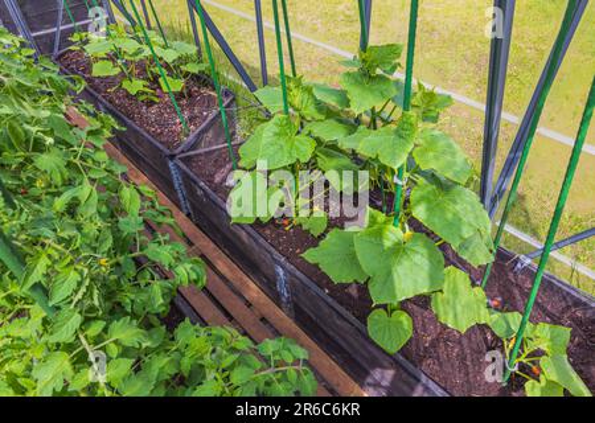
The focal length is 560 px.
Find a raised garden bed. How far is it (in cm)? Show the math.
Pixel: (154, 122)
Endpoints: (57, 60), (206, 147)
Size in pixels = sqrt((206 - 57)^2 + (147 - 60)^2) = 173 px
Actual size: about 71.2 cm
Distance = focal length * actual size / size in pixels = 560 * 71.2 / 173 = 230.5 cm
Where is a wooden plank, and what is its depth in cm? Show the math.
Pixel: (250, 290)
Endpoints: (107, 144), (358, 395)
Size in pixels = sqrt((358 - 107)^2 + (395 - 144)^2) = 355 px
Actual size: about 115.9 cm
Distance = focal length * actual size / size in pixels = 560 * 115.9 / 355 = 182.8 cm
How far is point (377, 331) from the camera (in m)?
1.46
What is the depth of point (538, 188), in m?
1.88
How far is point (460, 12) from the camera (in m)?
3.13
